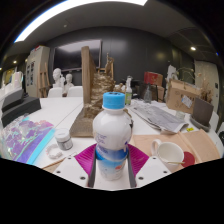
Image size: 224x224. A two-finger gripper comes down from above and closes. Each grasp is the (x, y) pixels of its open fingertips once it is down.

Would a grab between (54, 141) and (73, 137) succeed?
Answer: Yes

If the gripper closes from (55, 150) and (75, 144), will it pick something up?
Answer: No

